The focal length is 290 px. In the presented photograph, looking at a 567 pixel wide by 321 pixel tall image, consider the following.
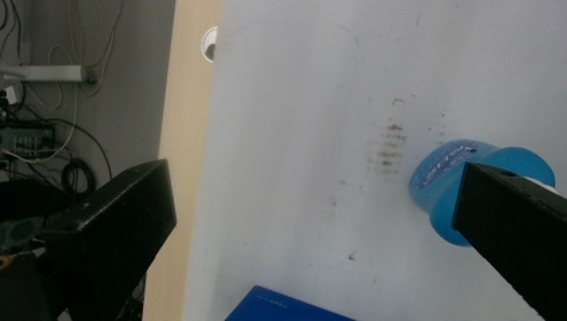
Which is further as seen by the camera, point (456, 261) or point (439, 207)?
point (456, 261)

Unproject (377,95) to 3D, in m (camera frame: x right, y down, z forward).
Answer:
(0.117, -0.081, 0.362)

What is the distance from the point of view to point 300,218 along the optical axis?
0.41 metres

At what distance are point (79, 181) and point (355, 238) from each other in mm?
1434

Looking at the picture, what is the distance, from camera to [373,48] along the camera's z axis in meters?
0.36

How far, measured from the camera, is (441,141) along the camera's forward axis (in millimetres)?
346

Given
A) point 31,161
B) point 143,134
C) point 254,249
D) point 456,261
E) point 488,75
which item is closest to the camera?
point 488,75

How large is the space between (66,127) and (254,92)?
1.38 meters

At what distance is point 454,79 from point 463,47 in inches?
1.45

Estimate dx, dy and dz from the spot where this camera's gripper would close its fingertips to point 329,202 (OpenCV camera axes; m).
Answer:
(0.052, 0.049, 0.278)

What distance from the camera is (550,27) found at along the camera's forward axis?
30.7 cm

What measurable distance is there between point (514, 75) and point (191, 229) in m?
0.48

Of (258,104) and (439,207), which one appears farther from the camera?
(258,104)

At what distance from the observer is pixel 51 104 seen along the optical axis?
138.4 cm

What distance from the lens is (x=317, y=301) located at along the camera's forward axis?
408 millimetres

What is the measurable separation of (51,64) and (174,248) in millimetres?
1406

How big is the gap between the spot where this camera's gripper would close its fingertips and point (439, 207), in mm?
168

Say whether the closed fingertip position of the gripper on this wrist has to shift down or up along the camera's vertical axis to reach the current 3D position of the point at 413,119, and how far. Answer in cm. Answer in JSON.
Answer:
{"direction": "up", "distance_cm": 5.8}

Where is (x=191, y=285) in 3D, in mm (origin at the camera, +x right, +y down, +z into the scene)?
(-149, 202, 468)

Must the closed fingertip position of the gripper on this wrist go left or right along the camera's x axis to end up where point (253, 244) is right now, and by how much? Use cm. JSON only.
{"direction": "left", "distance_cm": 5.4}

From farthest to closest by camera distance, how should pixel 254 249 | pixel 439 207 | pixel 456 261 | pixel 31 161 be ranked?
1. pixel 31 161
2. pixel 254 249
3. pixel 456 261
4. pixel 439 207

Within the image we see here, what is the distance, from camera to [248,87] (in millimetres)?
411

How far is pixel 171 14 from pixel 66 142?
0.80 m

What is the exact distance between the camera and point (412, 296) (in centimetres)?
37.1

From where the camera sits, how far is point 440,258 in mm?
358

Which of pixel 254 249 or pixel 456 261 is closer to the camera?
pixel 456 261

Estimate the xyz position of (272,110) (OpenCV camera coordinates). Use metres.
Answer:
(-0.016, -0.070, 0.403)
